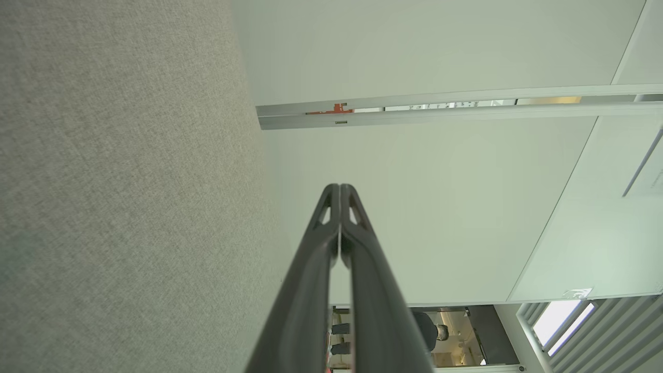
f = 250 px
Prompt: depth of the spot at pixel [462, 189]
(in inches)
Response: 33.3

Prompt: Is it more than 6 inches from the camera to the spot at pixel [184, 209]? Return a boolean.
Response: True

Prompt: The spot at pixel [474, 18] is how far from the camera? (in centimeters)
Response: 57.5

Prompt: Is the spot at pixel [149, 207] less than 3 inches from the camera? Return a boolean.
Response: False

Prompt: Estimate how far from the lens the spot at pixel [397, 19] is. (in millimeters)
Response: 587

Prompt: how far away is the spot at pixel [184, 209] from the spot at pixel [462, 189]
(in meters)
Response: 0.848

